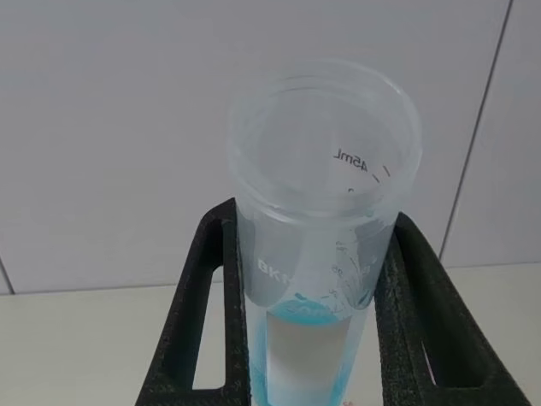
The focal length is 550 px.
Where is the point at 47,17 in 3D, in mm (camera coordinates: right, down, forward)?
(-144, -120, 361)

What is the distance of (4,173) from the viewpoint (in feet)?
1.400

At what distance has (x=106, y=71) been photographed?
386mm

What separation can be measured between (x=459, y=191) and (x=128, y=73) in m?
0.293

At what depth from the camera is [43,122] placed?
404 mm

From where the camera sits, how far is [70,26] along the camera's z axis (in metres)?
0.365

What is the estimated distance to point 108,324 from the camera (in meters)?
0.487

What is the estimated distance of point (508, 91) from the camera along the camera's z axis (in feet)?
1.408

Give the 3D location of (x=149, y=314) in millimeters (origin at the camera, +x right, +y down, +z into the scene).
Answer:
(-111, 102, 499)

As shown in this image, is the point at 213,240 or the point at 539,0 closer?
the point at 213,240

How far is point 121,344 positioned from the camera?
471 millimetres

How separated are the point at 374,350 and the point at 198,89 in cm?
25.9

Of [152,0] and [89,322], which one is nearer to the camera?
[152,0]

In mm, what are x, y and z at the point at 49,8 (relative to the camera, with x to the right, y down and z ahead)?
(-142, -124, 357)

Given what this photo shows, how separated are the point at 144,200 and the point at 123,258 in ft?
0.227

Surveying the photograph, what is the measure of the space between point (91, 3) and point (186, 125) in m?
0.105

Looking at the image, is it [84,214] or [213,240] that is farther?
[84,214]

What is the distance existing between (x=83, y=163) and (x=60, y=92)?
0.060 meters

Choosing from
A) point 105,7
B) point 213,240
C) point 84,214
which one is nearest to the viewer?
point 213,240

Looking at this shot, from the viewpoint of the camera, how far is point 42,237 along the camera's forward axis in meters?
0.468

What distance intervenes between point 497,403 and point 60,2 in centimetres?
36.2

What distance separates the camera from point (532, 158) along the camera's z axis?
1.545 ft

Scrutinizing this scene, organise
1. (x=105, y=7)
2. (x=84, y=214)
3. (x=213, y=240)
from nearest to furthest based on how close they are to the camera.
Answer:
(x=213, y=240), (x=105, y=7), (x=84, y=214)
